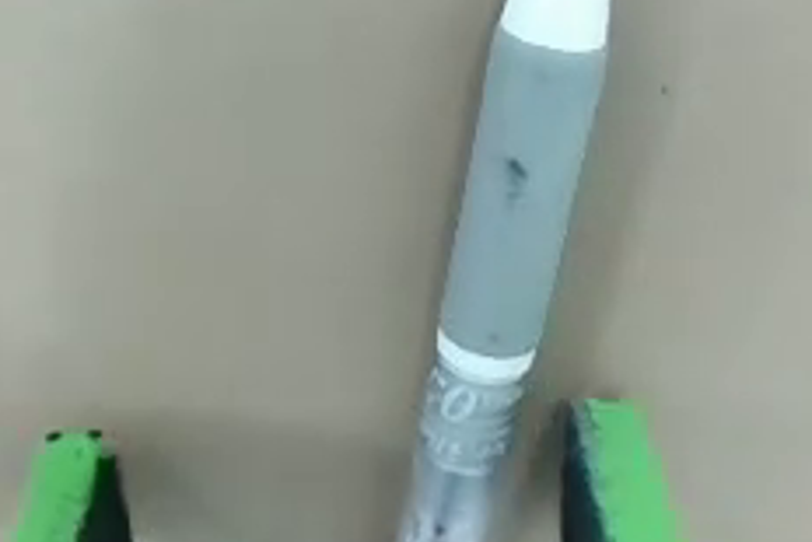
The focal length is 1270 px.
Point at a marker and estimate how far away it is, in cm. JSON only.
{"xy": [547, 54], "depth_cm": 11.9}
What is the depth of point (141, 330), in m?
0.145
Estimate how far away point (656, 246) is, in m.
0.138
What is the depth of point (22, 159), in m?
0.135
